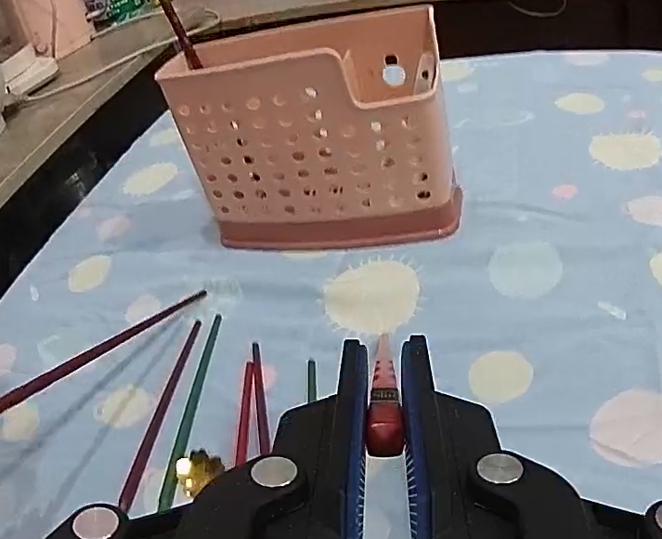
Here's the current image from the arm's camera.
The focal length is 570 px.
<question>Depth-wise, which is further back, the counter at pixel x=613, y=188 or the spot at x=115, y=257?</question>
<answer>spot at x=115, y=257</answer>
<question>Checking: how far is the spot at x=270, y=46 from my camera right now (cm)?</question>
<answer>38.7</answer>
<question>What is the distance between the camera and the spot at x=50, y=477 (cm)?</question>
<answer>31.8</answer>
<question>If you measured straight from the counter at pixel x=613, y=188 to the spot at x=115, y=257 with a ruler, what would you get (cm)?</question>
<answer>40.7</answer>
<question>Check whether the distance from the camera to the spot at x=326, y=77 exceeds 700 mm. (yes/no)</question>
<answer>no</answer>
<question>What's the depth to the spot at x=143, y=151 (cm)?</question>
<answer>63.3</answer>
